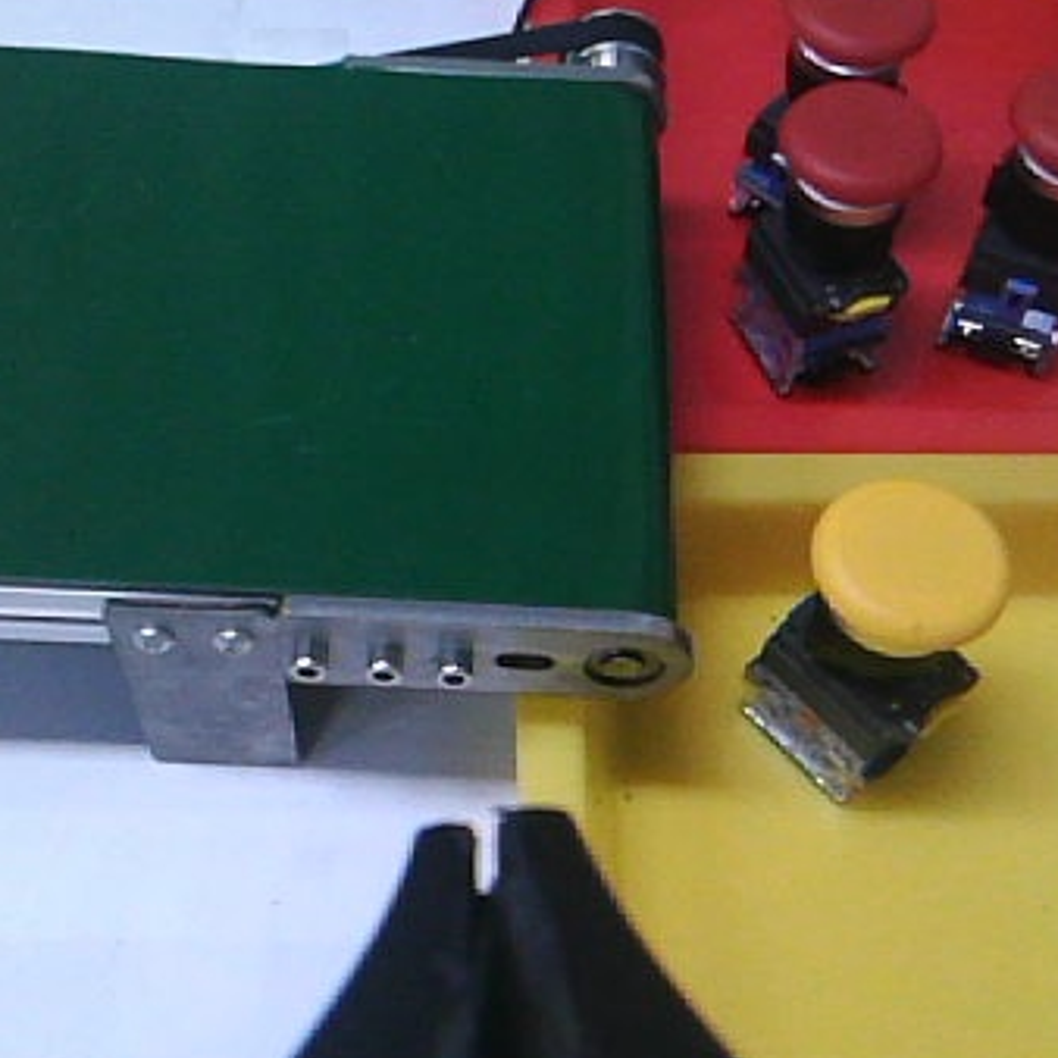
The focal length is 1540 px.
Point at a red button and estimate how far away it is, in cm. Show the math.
Location: (856, 139)
Endpoints: (780, 143), (940, 143)
Span in the image = 940 - 780 = 160 px
True span ≈ 3.6 cm
Distance from the camera = focal length × true span / span in the image = 1540 × 3.6 / 160 = 34.6 cm
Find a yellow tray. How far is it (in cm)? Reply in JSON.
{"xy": [962, 975], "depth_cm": 32.7}
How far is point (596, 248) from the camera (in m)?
0.347
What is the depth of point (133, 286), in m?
0.335
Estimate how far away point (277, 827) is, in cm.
34.4
